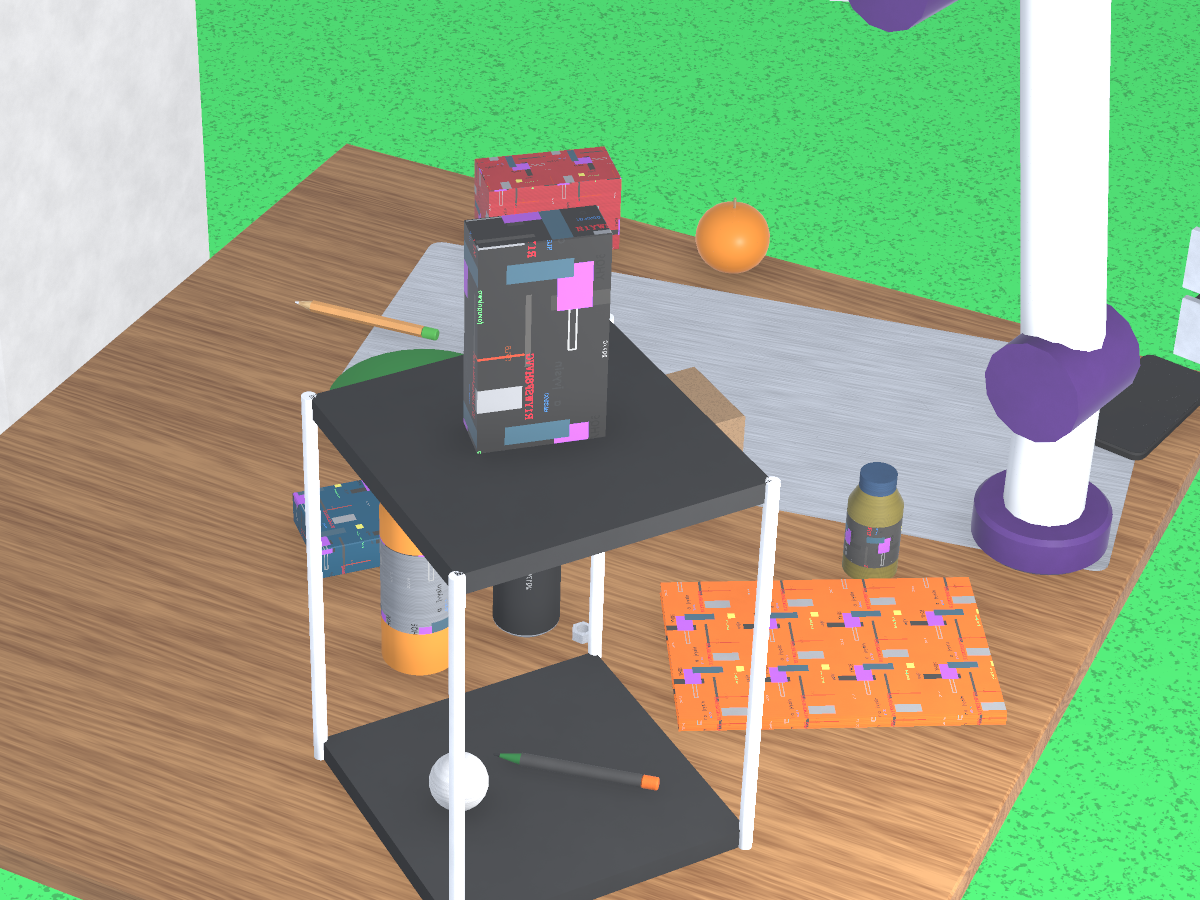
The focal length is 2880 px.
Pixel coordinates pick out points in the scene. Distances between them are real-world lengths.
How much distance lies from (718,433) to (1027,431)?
0.436 metres

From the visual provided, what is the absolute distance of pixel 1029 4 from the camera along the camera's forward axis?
212.6cm

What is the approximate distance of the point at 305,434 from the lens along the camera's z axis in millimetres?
1971

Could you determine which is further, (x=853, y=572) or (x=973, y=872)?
(x=853, y=572)

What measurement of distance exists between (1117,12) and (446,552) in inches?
145.18

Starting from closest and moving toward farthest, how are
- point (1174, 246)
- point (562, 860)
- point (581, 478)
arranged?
point (581, 478) < point (562, 860) < point (1174, 246)

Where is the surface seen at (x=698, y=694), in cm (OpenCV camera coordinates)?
(7.5, 18.6, 219.4)

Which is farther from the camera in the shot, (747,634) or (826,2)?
(826,2)

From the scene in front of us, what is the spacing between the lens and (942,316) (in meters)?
2.675

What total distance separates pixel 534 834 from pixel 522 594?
244 mm

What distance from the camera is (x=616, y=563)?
2346 mm

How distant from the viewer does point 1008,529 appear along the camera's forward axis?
233.7 centimetres

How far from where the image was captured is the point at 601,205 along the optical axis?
272.2 centimetres

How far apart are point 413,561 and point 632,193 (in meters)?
2.546

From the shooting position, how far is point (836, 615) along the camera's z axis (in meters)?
2.280

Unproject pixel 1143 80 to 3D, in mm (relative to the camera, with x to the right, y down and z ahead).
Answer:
(948, -645, 5028)

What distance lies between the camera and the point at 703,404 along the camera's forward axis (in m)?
2.386
